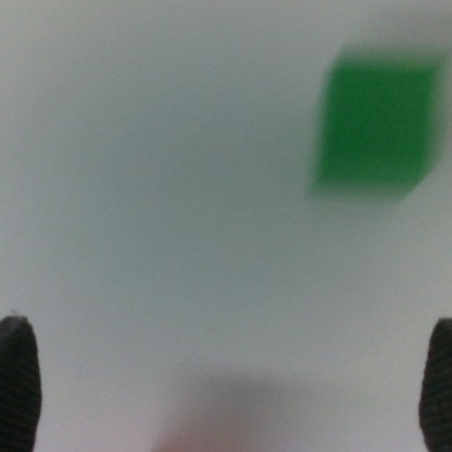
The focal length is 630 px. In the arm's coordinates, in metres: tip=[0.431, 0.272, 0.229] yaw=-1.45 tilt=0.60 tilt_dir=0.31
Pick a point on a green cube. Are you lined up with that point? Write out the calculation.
Green cube: pixel (377, 140)
Spot straight below the gripper: (262, 355)
Gap right in the image: about 0.056 m
Gap up in the image: about 0.096 m
Image right, in the arm's axes = (cos(yaw), sin(yaw)) = (cos(-1.45), sin(-1.45)) = (0.121, -0.993)
Image up, in the arm's axes = (-sin(yaw), cos(yaw)) = (0.993, 0.121)
Move = gap right * image right + gap up * image up = 0.056 * (0.121, -0.993) + 0.096 * (0.993, 0.121) = (0.102, -0.044) m
New position = tip + move = (0.431, 0.272) + (0.102, -0.044) = (0.533, 0.228) m
Distance to move = sqrt(0.102^2 + (-0.044)^2) = 0.111 m
Lined up (within 0.02 m)? 0.111 >= 0.02, so no
